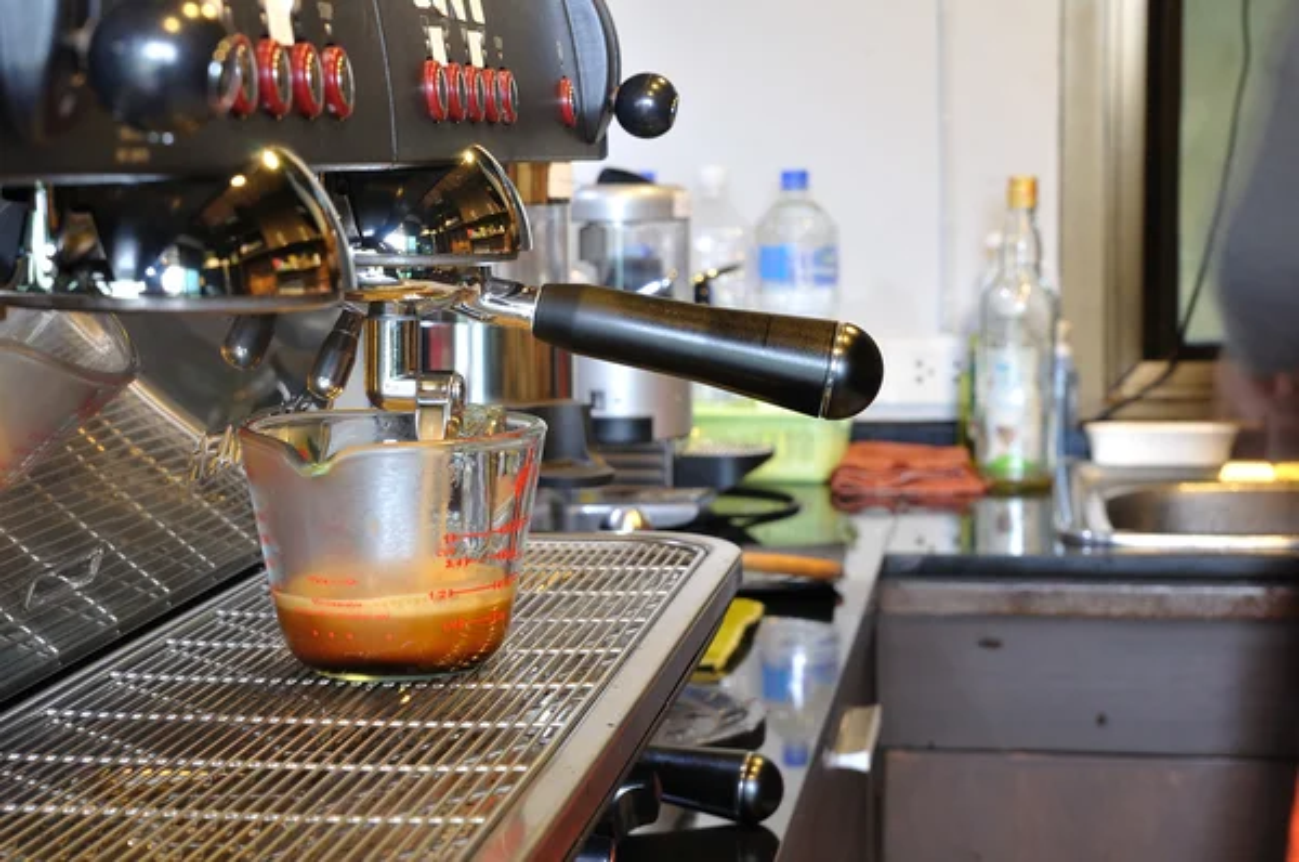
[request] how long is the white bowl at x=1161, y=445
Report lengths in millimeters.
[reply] It comes to about 143mm.
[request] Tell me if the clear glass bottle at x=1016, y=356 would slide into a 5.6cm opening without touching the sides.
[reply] no
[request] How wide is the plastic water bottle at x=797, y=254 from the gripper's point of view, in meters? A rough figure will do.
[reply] I'd say 0.08m.
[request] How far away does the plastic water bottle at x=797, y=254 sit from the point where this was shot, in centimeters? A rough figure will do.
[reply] Estimated at 291cm.
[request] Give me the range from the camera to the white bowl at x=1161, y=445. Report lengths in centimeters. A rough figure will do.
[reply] 283cm, roughly.
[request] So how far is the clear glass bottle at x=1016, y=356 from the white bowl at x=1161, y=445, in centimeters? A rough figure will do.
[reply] ~17cm
